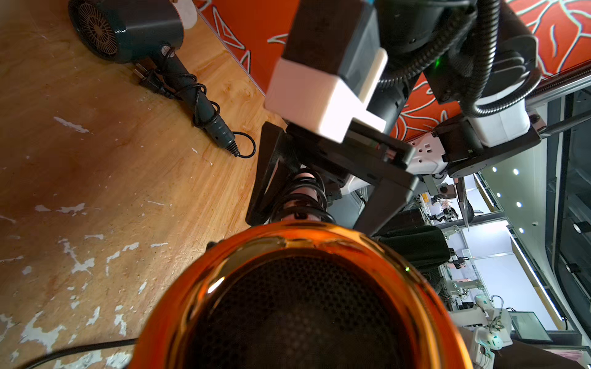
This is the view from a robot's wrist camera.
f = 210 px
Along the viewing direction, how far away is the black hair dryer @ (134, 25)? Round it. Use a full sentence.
The range from the camera to the black hair dryer @ (134, 25) is 26 centimeters.
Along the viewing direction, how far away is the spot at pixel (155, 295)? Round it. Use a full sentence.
The range from the camera to the spot at pixel (155, 295) is 24 centimeters.
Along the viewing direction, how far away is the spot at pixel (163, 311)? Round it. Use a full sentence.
The range from the camera to the spot at pixel (163, 311) is 6 centimeters.
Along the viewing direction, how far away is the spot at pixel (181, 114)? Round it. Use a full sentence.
The range from the camera to the spot at pixel (181, 114) is 35 centimeters.
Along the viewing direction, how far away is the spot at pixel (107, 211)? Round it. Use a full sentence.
The range from the camera to the spot at pixel (107, 211) is 23 centimeters.
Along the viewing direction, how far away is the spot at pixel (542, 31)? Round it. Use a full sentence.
The range from the camera to the spot at pixel (542, 31) is 44 centimeters.
